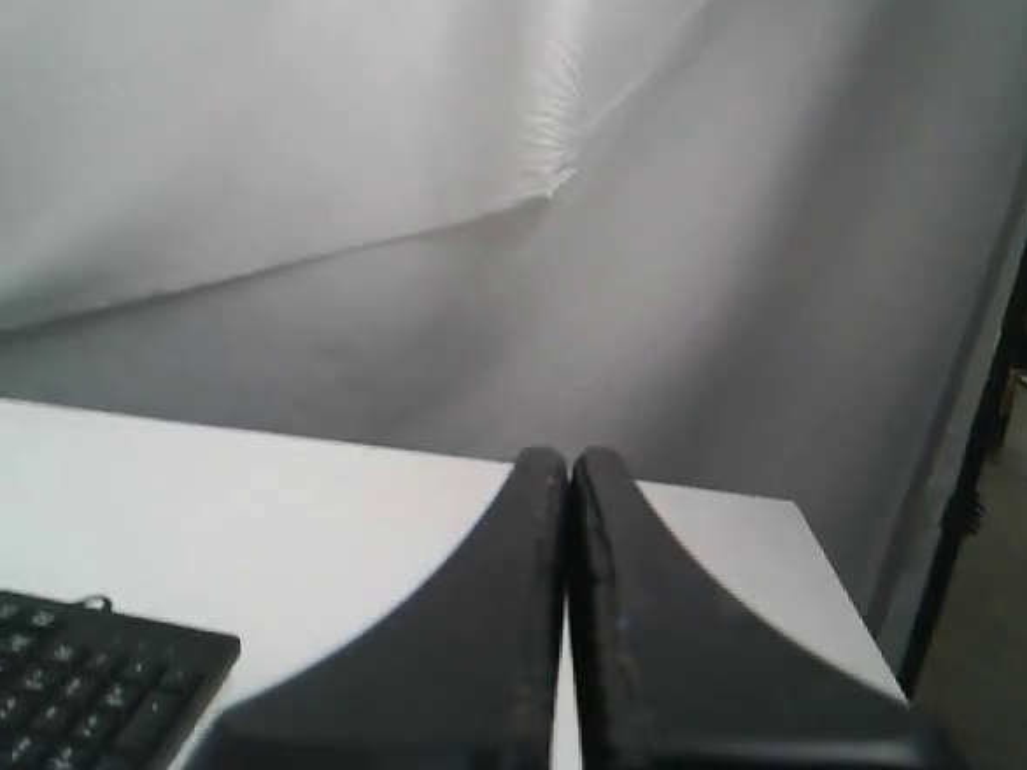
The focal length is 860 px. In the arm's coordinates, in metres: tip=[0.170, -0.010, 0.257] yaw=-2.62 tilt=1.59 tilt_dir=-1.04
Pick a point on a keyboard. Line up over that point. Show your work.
Keyboard: pixel (100, 690)
Going straight down, the gripper lands: below the picture
Gap right in the picture: about -0.175 m
Gap up in the picture: about 0.223 m
Picture right, in the arm's axes = (cos(yaw), sin(yaw)) = (cos(-2.62), sin(-2.62)) = (-0.867, -0.498)
Picture up, in the arm's axes = (-sin(yaw), cos(yaw)) = (0.498, -0.867)
Move = gap right * picture right + gap up * picture up = -0.175 * (-0.867, -0.498) + 0.223 * (0.498, -0.867) = (0.263, -0.106) m
New position = tip + move = (0.170, -0.010) + (0.263, -0.106) = (0.433, -0.116) m
Length of the move = sqrt(0.263^2 + (-0.106)^2) = 0.284 m
Lined up before the move (within 0.02 m)? 0.284 >= 0.02, so no
